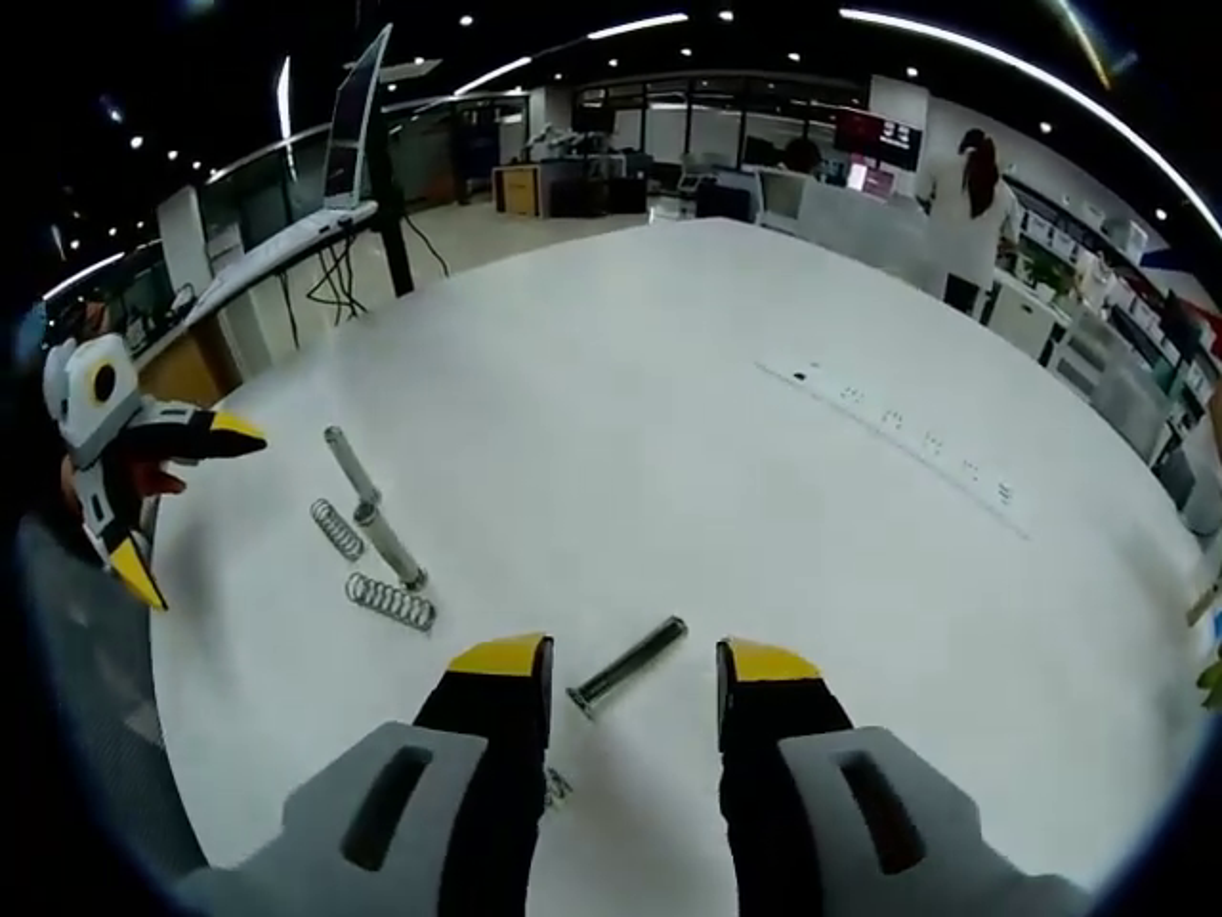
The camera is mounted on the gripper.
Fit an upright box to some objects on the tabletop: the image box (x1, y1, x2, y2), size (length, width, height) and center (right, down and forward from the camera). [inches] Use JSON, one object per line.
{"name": "metal bolt", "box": [353, 502, 428, 592], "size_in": [0.6, 0.4, 2.3], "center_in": [-4.0, 1.8, 6.6]}

